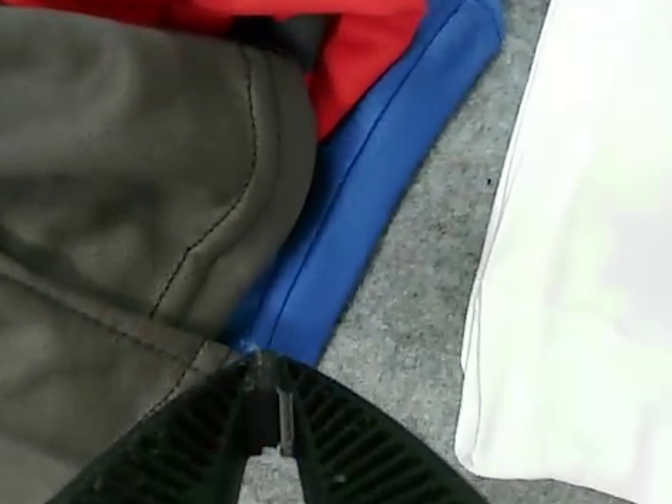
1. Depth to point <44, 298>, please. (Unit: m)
Approximately 0.137 meters.
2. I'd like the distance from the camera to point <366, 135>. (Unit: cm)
17.0 centimeters, roughly.
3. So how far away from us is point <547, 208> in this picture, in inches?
Its depth is about 7.1 inches.
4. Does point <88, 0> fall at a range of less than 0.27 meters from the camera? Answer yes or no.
yes
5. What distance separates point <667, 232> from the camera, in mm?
Maybe 180 millimeters.
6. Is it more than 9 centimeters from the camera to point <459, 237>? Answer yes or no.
yes
